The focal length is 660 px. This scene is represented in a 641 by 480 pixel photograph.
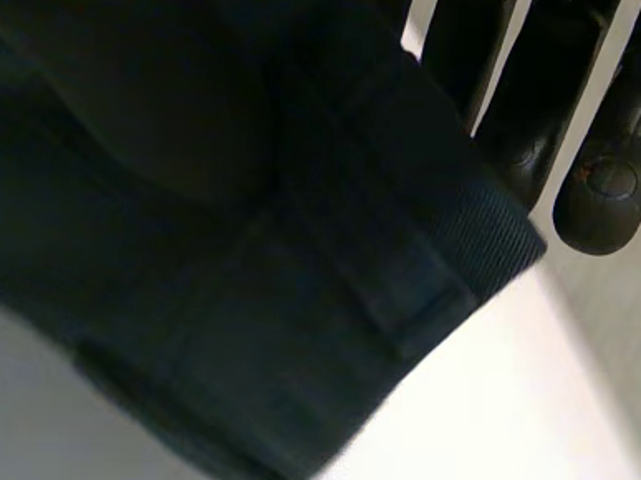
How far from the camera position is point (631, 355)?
57.8 centimetres

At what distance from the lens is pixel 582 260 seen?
1.942ft

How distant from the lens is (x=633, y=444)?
0.583m

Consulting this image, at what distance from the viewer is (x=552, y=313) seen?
575 mm

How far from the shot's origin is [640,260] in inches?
22.16

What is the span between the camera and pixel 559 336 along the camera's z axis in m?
0.571

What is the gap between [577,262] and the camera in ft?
1.951

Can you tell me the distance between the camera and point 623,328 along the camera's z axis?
0.579 metres

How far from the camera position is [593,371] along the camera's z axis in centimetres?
58.8
